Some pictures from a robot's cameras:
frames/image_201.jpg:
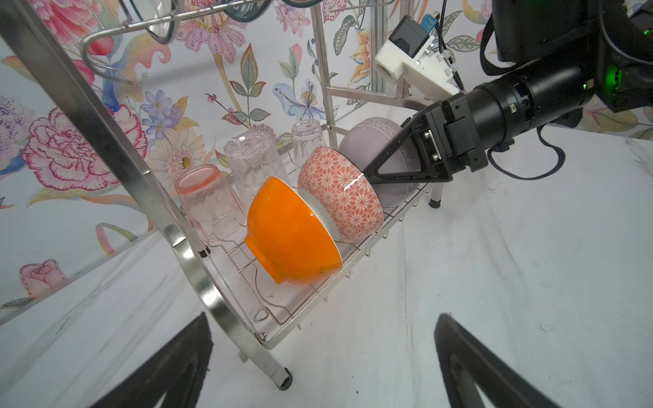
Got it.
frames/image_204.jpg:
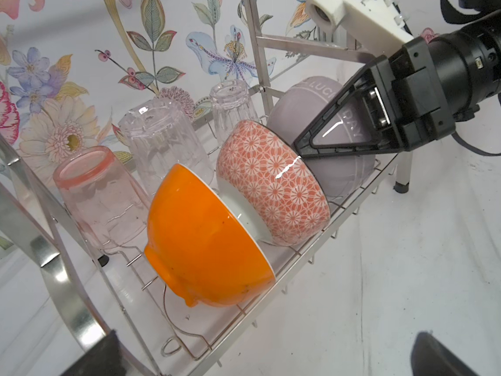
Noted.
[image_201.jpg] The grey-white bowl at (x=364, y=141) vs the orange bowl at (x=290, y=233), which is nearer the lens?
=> orange bowl
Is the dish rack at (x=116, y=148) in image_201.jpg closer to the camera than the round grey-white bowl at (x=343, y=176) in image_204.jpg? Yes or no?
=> Yes
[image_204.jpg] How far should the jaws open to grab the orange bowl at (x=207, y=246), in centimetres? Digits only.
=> 6.8
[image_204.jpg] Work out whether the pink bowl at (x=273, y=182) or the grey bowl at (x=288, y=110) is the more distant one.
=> grey bowl
